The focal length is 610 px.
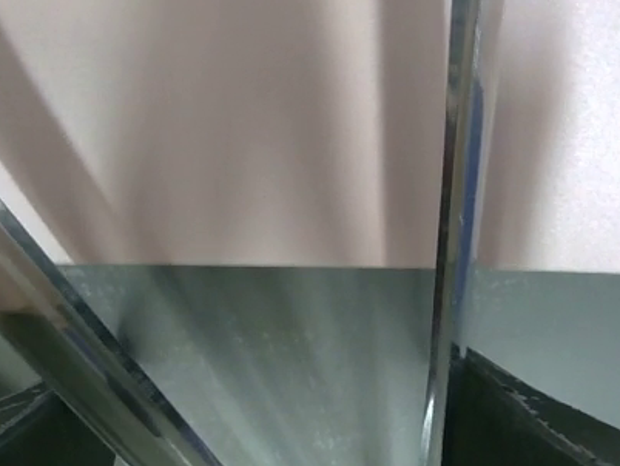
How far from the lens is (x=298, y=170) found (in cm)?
10.7

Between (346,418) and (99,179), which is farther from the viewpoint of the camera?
(346,418)

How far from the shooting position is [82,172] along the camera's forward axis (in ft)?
0.36

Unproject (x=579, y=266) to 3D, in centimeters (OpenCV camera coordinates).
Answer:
(4.8, 0.6, 10.9)

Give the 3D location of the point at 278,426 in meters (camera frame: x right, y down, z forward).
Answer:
(-0.008, 0.051, 0.158)

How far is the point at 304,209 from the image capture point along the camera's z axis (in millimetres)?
110

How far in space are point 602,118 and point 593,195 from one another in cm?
1.3

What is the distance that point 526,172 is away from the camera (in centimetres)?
10.3

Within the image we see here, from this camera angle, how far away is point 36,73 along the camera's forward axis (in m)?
0.10

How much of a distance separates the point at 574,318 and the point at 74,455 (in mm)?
115

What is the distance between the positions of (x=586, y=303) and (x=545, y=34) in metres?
0.07

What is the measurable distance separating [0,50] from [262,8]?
0.04 metres

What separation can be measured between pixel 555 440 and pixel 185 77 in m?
0.08

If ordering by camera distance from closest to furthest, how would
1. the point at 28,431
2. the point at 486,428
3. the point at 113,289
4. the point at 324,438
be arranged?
the point at 28,431 < the point at 486,428 < the point at 113,289 < the point at 324,438

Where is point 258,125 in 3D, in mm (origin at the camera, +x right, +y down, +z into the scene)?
(-9, -18, 105)

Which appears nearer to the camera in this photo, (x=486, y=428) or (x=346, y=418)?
(x=486, y=428)

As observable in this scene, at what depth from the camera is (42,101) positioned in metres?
0.10

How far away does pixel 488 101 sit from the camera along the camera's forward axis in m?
0.10

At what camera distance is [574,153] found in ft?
0.33

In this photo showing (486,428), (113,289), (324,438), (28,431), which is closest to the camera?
(28,431)

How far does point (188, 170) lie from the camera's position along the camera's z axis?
10.8 centimetres

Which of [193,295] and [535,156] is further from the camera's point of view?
[193,295]
